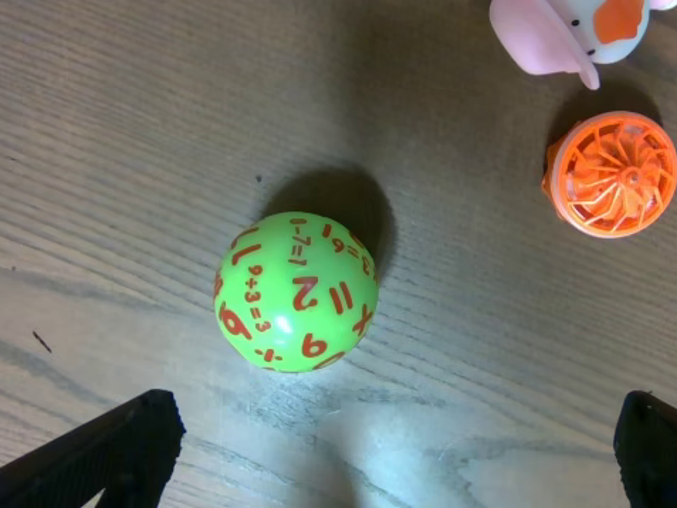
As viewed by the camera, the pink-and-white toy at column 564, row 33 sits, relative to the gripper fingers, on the right.
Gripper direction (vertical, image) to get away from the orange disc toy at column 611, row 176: down.
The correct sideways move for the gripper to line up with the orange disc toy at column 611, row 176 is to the right.
